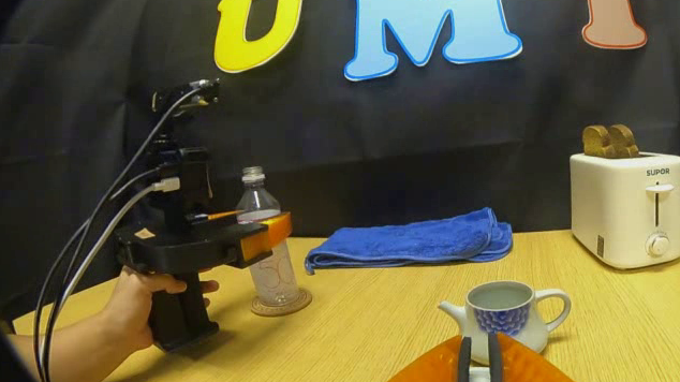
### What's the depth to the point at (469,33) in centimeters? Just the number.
57.0

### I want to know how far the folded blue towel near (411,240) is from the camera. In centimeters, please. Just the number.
55.9

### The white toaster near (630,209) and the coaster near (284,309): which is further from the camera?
coaster

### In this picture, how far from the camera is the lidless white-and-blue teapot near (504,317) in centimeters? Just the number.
22.8

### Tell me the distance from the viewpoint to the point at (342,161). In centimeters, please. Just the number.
72.6

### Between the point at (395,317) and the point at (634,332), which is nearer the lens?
point at (634,332)

